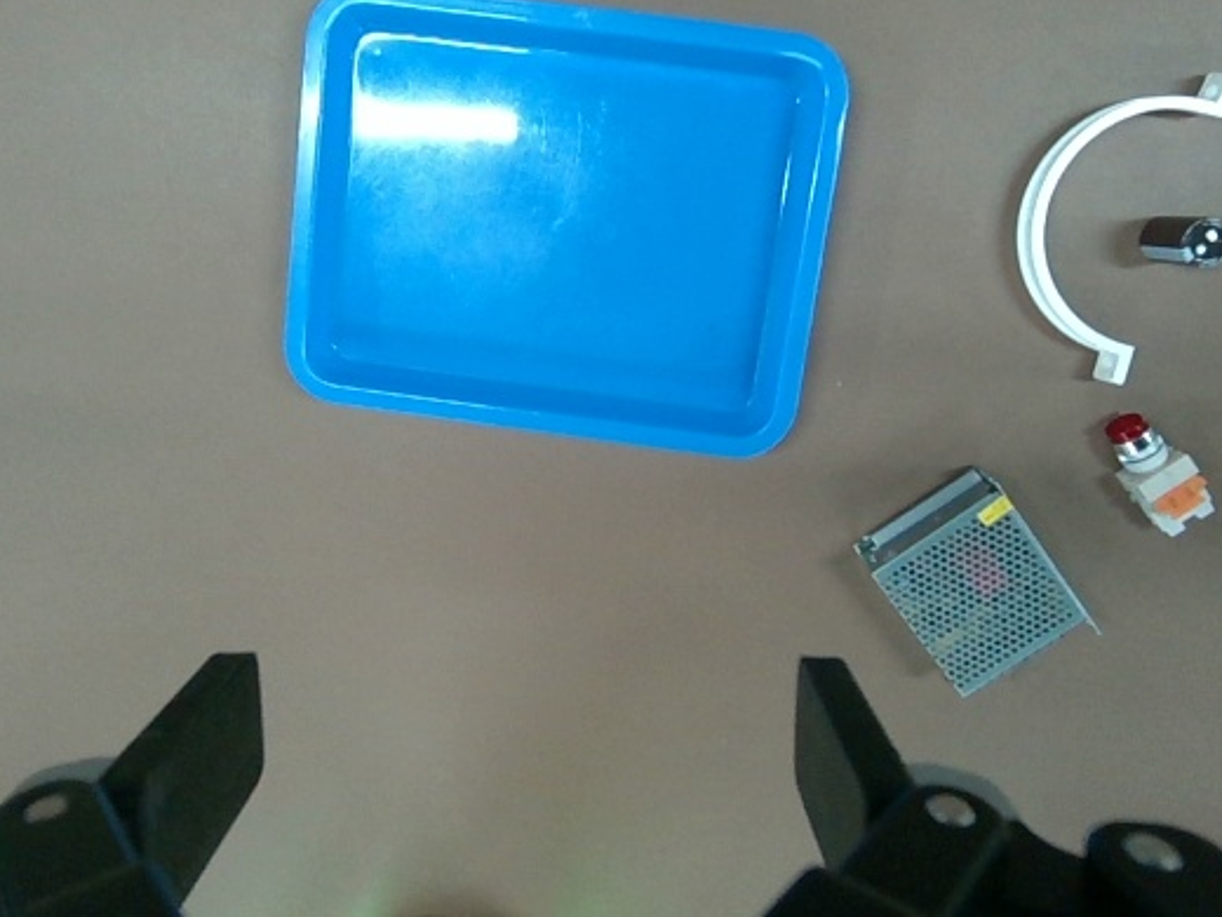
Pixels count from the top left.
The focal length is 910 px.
[request] Could you tell me the width of the tray @ x=560, y=229?
A) 0.153 m B) 1.561 m C) 0.332 m D) 0.720 m
[reply] C
[request] So how far away from us is the tray @ x=560, y=229 in this picture?
A) 0.274 m B) 0.595 m
[reply] B
